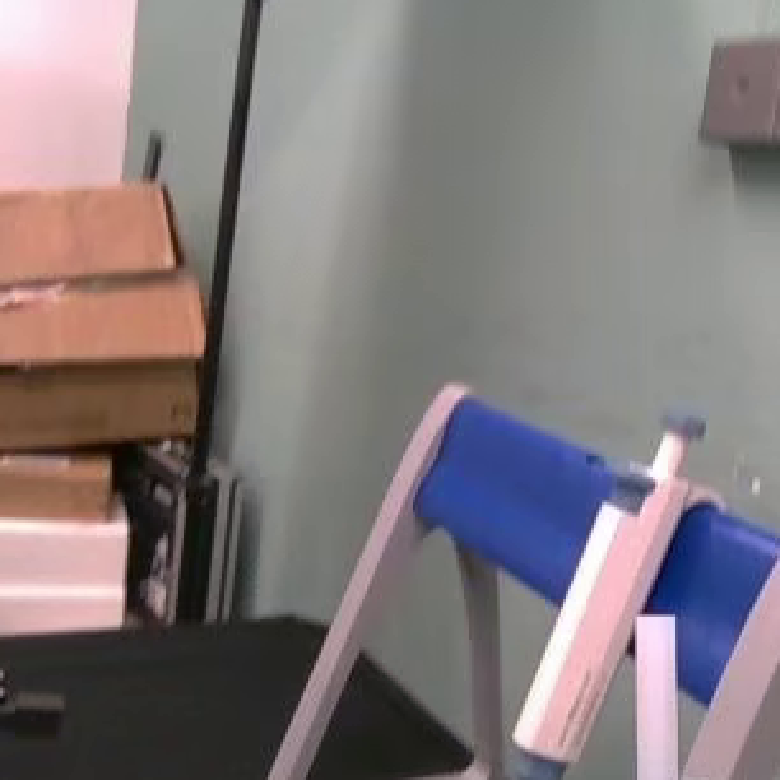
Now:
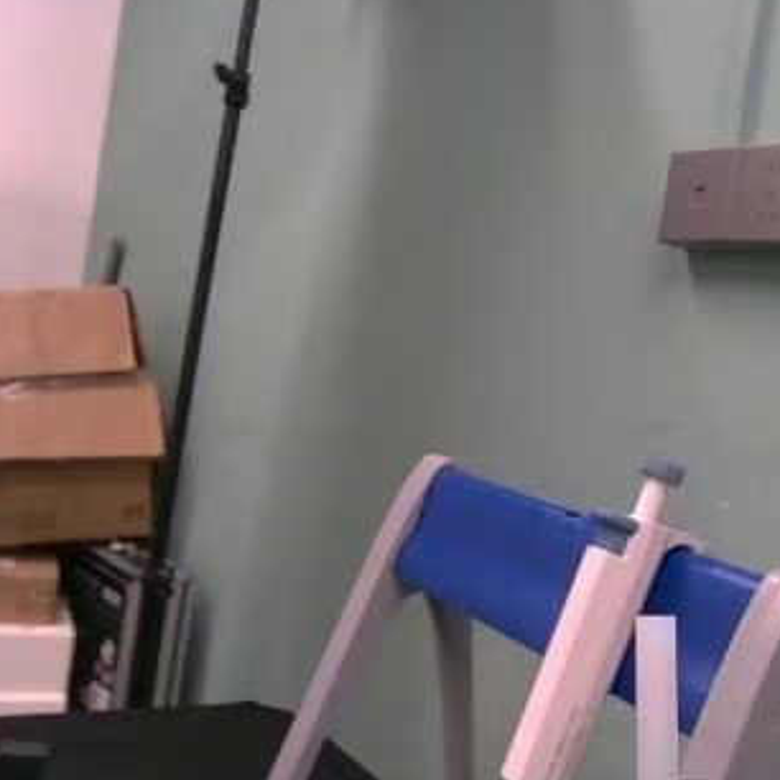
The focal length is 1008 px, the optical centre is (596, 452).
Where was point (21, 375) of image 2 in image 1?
[63, 276]
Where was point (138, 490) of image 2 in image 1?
[184, 389]
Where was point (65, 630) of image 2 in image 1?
[120, 528]
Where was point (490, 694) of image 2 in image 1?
[529, 603]
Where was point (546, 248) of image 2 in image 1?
[583, 145]
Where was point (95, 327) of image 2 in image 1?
[133, 226]
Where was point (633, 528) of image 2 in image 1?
[649, 487]
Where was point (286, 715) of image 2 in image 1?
[320, 633]
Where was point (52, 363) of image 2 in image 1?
[93, 263]
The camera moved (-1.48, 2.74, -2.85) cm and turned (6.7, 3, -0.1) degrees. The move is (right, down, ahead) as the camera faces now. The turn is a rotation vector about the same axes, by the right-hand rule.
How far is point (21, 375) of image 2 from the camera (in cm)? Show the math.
Match in image 1: (63, 276)
Lens distortion: small
With the camera's turn undone = (63, 276) rotated by (-6.7, -3, 0.1) degrees = (2, 391)
Disparity in x = 2 - 21 = -19 px
Pixels from centre = 2 - 596 = -594 px
Depth = (focal length * move right - pixels from centre * move ahead) / disparity = (1008 * (-1.48) - (-594) * (-2.85)) / (-19) = (-1491.84 - 1692.9) / (-19) = -3184.74 / (-19) = 167.6 cm
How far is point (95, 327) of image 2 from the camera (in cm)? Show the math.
Match in image 1: (133, 226)
Lens distortion: small
With the camera's turn undone = (133, 226) rotated by (-6.7, -3, 0.1) degrees = (78, 342)
Disparity in x = 78 - 95 = -17 px
Pixels from centre = 78 - 596 = -518 px
Depth = (focal length * move right - pixels from centre * move ahead) / disparity = (1008 * (-1.48) - (-518) * (-2.85)) / (-17) = (-1491.84 - 1476.3) / (-17) = -2968.14 / (-17) = 174.6 cm
